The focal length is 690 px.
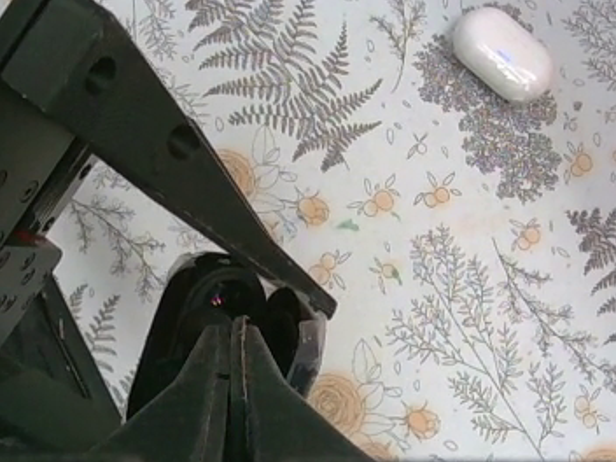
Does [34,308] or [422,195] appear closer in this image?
[34,308]

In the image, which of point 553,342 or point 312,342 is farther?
point 553,342

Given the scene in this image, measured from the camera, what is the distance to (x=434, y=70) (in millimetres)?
447

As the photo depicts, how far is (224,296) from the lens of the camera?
0.596 feet

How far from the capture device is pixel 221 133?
41.8 cm

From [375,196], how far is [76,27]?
317 mm

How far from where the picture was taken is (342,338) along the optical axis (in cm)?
40.8

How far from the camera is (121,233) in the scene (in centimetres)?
39.8

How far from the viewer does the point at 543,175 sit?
447 mm

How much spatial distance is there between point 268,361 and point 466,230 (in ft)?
1.09

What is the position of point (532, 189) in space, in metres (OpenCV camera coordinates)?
(0.139, -0.025, 0.444)

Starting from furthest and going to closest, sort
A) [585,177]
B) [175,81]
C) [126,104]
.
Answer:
[585,177] > [175,81] > [126,104]

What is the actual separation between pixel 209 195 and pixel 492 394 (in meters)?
0.30

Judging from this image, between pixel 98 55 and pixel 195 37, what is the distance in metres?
0.32

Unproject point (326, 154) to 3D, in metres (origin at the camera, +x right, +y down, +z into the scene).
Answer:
(0.010, -0.046, 0.426)

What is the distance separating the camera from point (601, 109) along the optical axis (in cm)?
46.1

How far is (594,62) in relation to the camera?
18.34 inches

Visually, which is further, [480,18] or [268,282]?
[480,18]

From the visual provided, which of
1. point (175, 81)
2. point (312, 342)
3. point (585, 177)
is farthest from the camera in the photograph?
point (585, 177)

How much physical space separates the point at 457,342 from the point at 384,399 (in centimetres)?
5.7

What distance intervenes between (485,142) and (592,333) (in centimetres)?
13.3

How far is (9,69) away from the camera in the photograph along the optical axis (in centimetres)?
12.0

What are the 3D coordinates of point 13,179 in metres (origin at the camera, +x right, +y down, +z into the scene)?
(-0.067, -0.012, 0.150)
